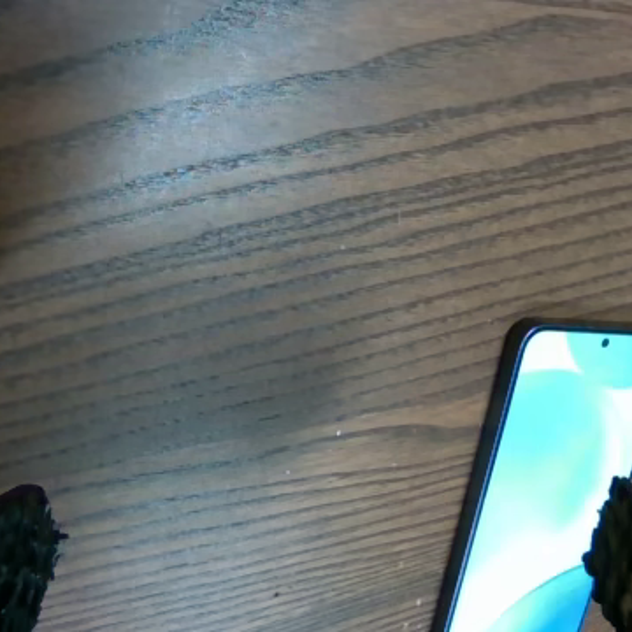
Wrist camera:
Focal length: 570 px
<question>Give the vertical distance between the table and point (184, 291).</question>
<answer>0 mm</answer>
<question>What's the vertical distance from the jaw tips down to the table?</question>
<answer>71 mm</answer>
